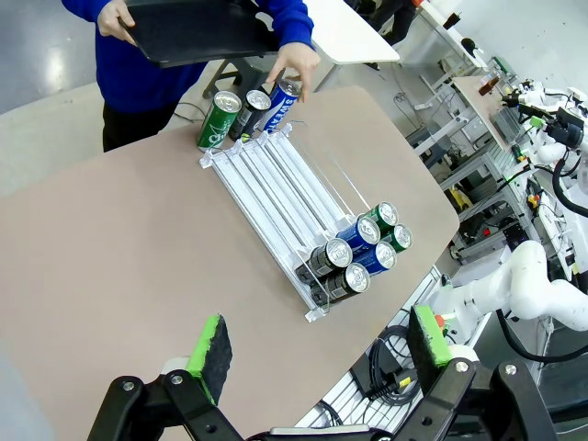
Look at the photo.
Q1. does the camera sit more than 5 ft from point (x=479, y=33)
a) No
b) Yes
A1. b) Yes

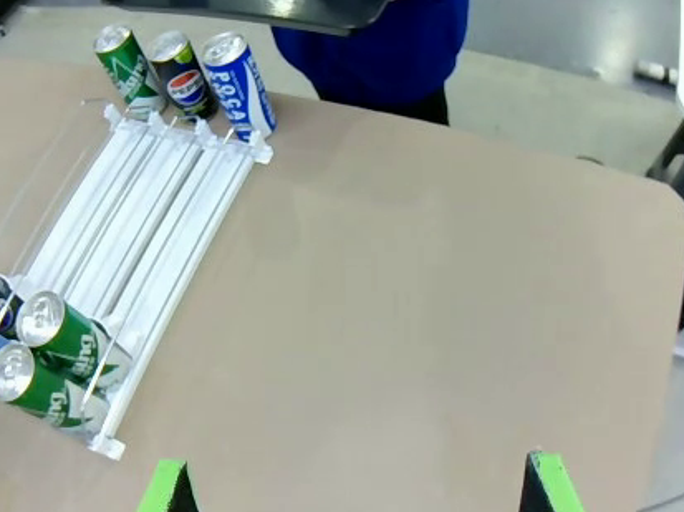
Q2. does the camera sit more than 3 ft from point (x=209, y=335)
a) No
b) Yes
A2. a) No

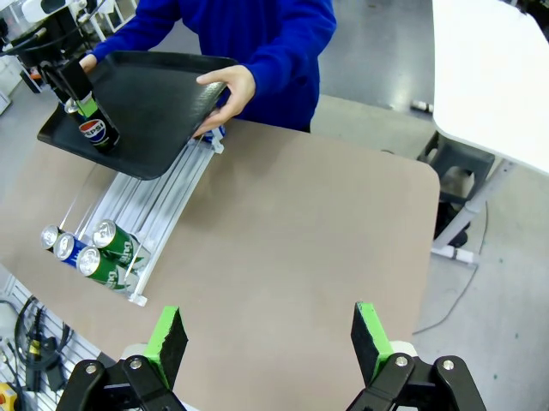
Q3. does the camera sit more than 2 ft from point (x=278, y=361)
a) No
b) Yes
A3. a) No

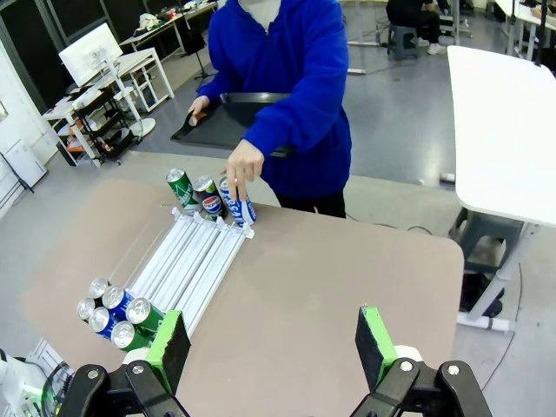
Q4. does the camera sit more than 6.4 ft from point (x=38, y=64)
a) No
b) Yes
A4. b) Yes

